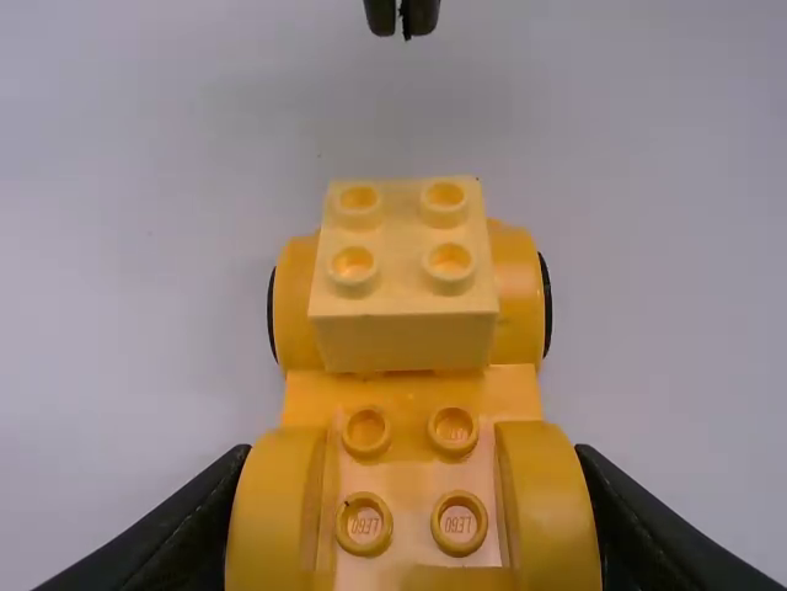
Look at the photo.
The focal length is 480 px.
Input: Can I get the width of the pale-yellow plastic block @ 402,298?
Output: Best guess: 3.2 cm.
Input: I'd like the distance from the camera to the pale-yellow plastic block @ 402,298.
Output: Approximately 8.2 cm.
